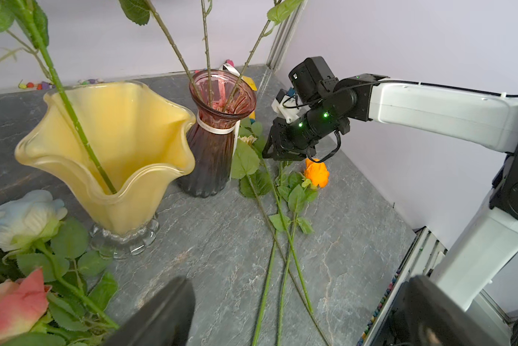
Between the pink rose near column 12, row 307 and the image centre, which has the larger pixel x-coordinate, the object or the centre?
the centre

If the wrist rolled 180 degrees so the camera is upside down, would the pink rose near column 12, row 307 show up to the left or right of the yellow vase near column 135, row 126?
right

